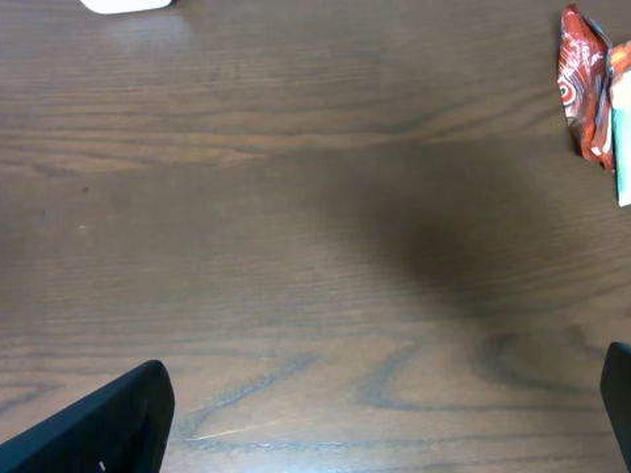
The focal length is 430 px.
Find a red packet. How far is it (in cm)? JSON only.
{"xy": [585, 44], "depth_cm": 40.9}
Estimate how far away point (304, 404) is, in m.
0.318
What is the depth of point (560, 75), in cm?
42.4
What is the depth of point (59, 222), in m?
0.359
